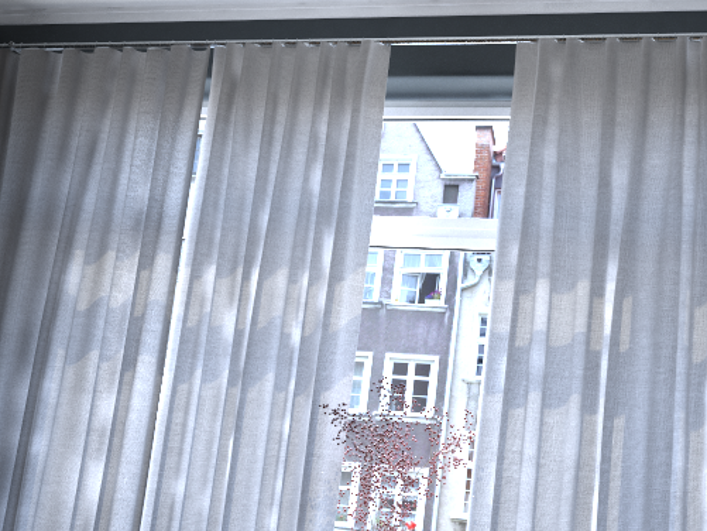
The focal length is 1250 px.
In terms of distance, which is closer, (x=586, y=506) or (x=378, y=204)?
(x=586, y=506)

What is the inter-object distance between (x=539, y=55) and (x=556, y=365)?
999mm

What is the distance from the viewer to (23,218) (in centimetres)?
466

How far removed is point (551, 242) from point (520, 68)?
0.60m

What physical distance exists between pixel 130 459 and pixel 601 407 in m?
1.60

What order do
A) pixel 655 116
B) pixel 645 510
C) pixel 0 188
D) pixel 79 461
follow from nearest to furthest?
pixel 645 510
pixel 655 116
pixel 79 461
pixel 0 188

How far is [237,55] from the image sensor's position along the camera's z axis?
14.5 feet

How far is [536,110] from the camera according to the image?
3.93 metres

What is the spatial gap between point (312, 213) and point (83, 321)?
89 centimetres

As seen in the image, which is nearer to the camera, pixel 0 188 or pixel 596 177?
pixel 596 177

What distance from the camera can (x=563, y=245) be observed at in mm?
3808

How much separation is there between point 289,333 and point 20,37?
183 cm

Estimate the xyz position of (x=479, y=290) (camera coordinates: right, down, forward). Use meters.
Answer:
(0.44, 0.09, 4.34)

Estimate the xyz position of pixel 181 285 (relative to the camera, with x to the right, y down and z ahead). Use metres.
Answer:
(-0.57, 0.07, 4.32)

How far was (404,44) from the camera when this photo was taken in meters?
4.20

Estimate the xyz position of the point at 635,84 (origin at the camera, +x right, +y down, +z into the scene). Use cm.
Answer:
(89, -57, 387)

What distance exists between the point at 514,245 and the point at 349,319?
1.94 ft

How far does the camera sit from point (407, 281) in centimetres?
444

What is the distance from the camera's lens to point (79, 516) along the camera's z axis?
4.28 meters

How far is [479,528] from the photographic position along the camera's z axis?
3754 millimetres

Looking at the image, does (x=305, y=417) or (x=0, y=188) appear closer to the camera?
(x=305, y=417)

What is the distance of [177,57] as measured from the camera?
14.7ft

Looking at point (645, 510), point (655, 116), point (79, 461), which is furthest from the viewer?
point (79, 461)
